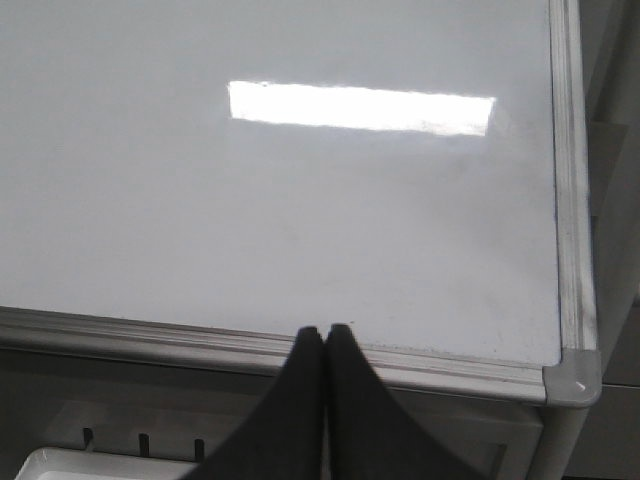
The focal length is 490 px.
- the surface at column 382, row 361 observed depth: 0.265 metres.
- estimated depth of the surface at column 221, row 179: 0.295 metres.
- 3D distance between the surface at column 221, row 179 and the surface at column 312, row 386: 0.225 metres.
- measured depth of the surface at column 460, row 333: 0.272 metres.
- farther from lens, the surface at column 303, row 163 or the surface at column 73, row 464: The surface at column 73, row 464.
- further back: the surface at column 312, row 386 or the surface at column 149, row 365: The surface at column 149, row 365.
